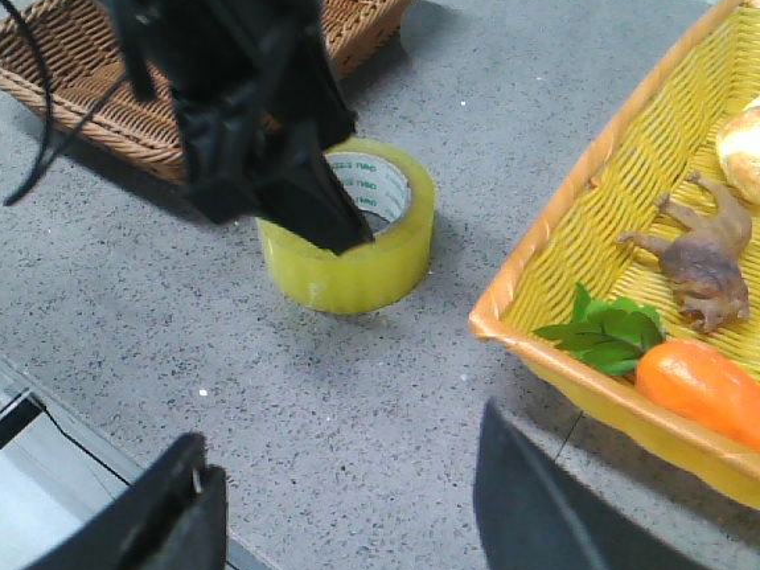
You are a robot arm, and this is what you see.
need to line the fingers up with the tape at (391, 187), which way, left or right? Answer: right
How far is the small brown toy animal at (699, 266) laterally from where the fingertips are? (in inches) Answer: right by 7.6 in
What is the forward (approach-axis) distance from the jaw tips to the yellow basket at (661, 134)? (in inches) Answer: about 13.5 in
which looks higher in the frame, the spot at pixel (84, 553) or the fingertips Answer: the fingertips
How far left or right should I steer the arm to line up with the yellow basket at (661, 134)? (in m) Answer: right by 0.210 m
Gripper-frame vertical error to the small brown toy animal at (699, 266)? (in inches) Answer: down by 1.5 in
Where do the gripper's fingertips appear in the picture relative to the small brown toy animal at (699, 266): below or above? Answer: below
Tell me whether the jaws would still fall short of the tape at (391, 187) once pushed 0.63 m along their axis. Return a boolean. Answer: false
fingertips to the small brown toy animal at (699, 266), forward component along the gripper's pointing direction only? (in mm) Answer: about 242 mm
